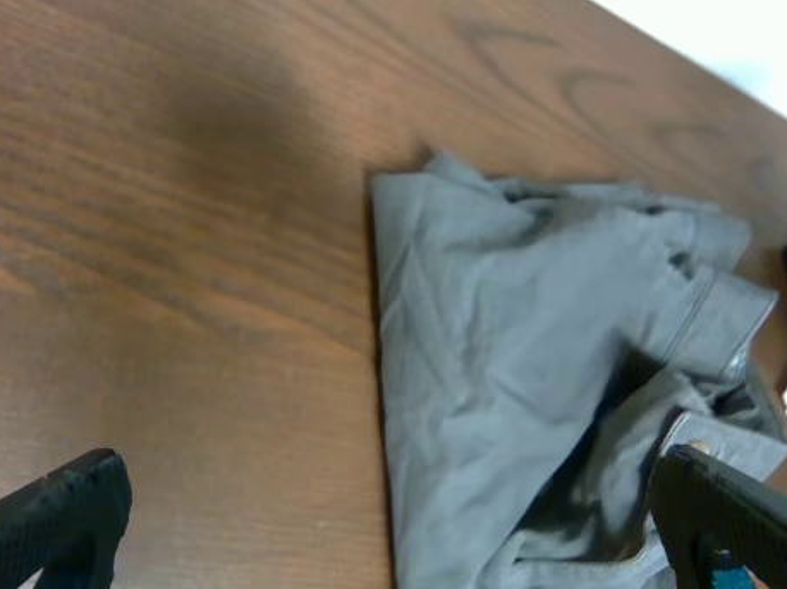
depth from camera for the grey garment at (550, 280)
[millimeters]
322 mm

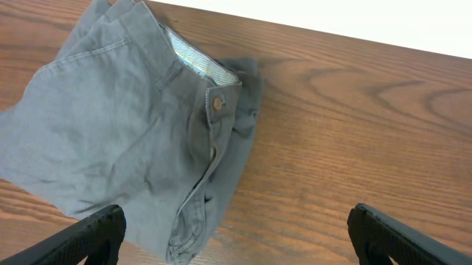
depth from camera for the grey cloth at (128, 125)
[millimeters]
283 mm

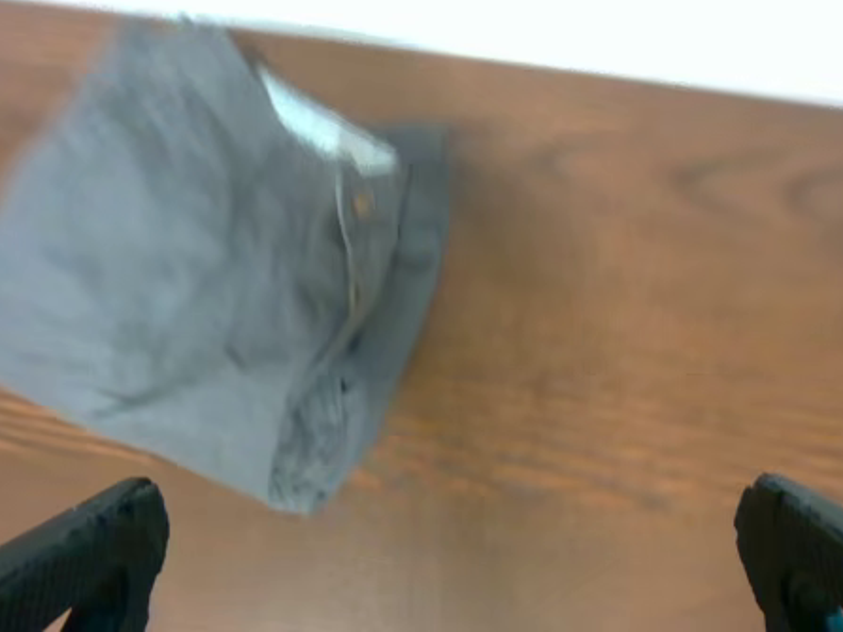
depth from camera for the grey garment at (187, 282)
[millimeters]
370 mm

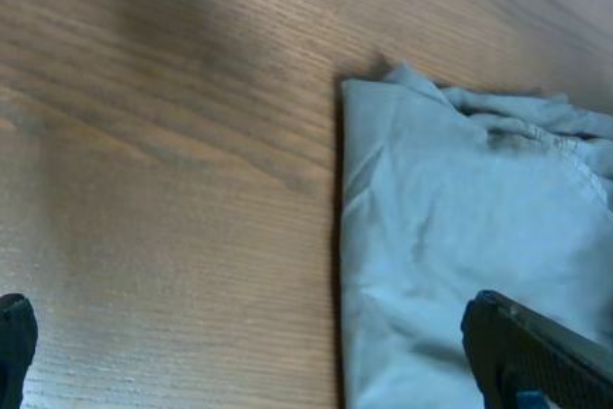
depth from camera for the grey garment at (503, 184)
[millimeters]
346 mm

